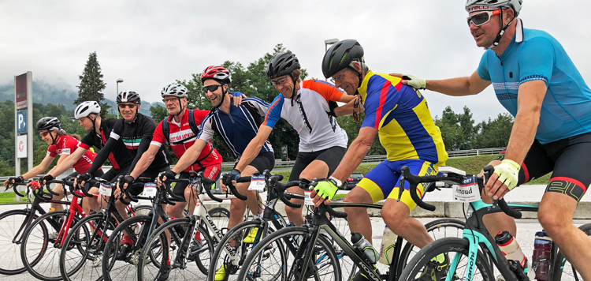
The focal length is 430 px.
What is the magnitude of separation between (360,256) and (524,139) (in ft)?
4.75

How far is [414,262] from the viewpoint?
91.0 inches

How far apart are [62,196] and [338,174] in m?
4.84

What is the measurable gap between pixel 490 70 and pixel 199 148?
3.15 metres

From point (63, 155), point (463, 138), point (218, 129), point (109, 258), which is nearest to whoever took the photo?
point (109, 258)

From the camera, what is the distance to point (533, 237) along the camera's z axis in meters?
6.49

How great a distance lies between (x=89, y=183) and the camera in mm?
5758

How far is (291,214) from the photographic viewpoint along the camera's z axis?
159 inches

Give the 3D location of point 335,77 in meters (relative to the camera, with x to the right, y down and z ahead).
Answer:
(0.32, -0.51, 3.52)

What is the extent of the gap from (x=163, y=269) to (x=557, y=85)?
3.75 m

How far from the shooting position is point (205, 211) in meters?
4.34

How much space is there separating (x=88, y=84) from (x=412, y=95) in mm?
75427

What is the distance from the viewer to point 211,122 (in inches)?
197

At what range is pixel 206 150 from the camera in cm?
535

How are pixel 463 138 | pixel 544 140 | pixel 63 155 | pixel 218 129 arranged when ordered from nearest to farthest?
pixel 544 140, pixel 218 129, pixel 63 155, pixel 463 138

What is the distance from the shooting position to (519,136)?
2.37 m

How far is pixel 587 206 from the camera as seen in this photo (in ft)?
27.0

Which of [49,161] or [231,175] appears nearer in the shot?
[231,175]

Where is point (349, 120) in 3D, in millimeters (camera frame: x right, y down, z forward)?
(6040, -2249, 48250)

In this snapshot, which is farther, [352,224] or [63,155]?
[63,155]

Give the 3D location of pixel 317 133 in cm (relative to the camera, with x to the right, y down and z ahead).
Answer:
(23, -8, 448)

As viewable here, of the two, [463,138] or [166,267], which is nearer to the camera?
[166,267]

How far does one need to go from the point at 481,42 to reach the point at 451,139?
214 ft
